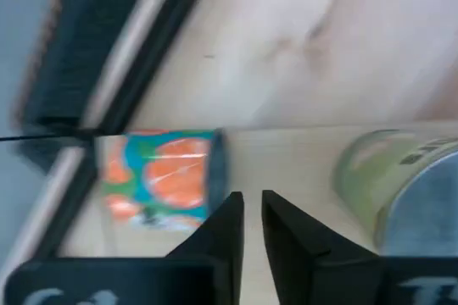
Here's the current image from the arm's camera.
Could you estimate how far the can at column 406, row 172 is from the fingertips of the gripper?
Roughly 2.2 in

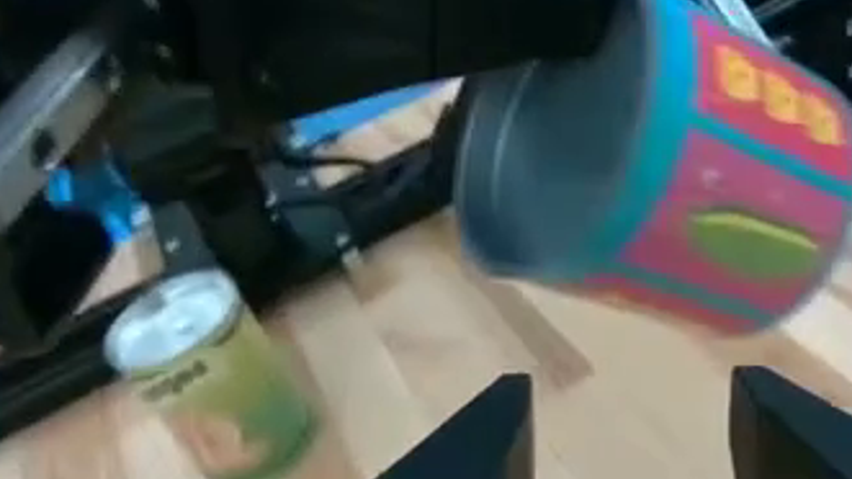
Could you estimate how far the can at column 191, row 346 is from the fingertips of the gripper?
Roughly 13.1 in

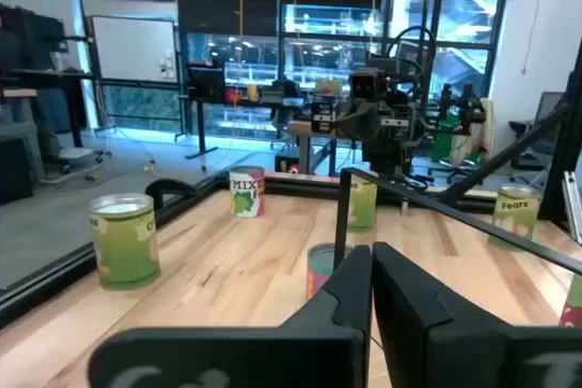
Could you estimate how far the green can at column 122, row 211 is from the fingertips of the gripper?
Roughly 14.7 in

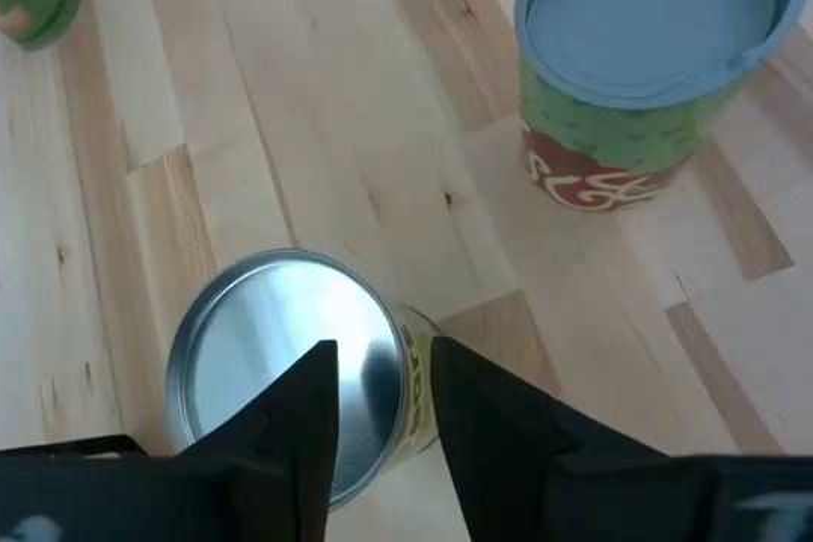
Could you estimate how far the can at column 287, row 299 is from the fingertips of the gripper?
Roughly 1.2 in

